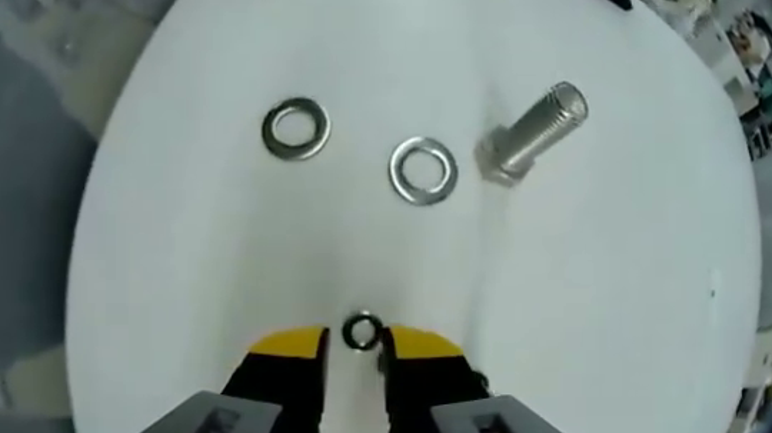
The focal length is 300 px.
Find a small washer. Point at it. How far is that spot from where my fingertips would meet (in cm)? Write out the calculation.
Where the fingertips would meet: pixel (353, 333), depth ~ 12.5 cm
Small washer: pixel (285, 152), depth ~ 14.9 cm
Forward = object depth - fingertip depth = 14.9 - 12.5 = 2.4 cm
Right of the fingertips ~ -3.4 cm
Down from the fingertips ~ -8.3 cm
Straight-line distance = sqrt(forward**2 + right**2 + down**2) = sqrt(2.4**2 + (-3.4)**2 + (-8.3)**2) = 9.3 cm
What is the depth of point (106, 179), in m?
0.145
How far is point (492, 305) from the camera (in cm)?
13.1
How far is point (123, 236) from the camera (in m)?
0.137
